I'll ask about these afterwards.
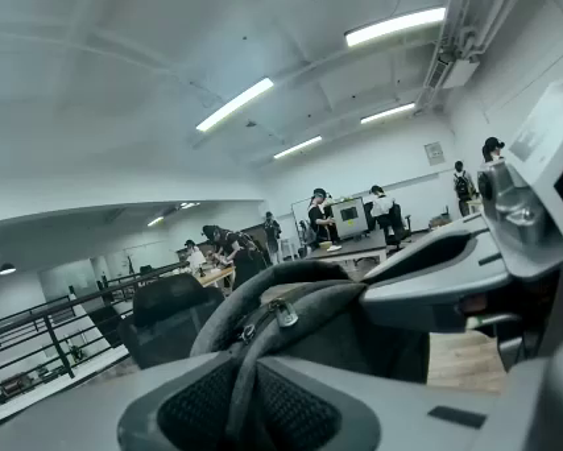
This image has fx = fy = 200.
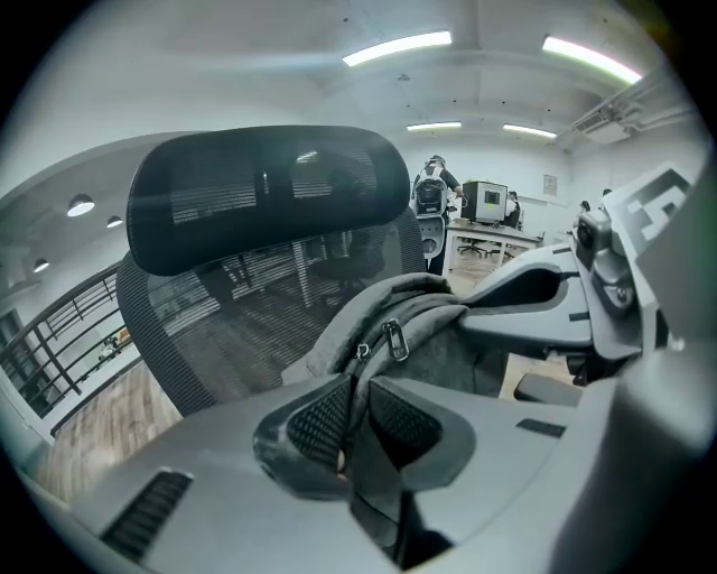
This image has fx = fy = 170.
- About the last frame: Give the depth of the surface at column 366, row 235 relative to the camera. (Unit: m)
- 0.28 metres.
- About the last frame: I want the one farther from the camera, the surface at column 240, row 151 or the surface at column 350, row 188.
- The surface at column 350, row 188.
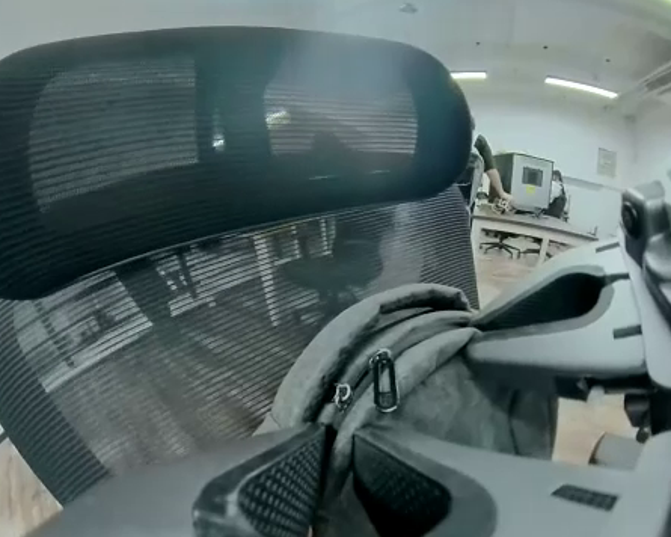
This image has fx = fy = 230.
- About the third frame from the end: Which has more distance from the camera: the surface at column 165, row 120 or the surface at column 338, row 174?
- The surface at column 338, row 174.
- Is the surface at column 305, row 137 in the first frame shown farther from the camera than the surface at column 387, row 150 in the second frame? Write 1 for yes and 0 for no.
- 1
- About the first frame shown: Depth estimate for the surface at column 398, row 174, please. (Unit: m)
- 5.14 metres.
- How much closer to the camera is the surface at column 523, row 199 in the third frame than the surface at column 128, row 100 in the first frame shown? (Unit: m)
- 0.67 metres.
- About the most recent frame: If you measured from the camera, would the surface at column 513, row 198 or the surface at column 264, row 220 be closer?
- The surface at column 264, row 220.
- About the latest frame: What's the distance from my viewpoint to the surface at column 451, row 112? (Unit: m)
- 0.17 metres.
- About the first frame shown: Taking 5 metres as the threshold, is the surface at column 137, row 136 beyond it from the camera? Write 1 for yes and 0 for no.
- 0
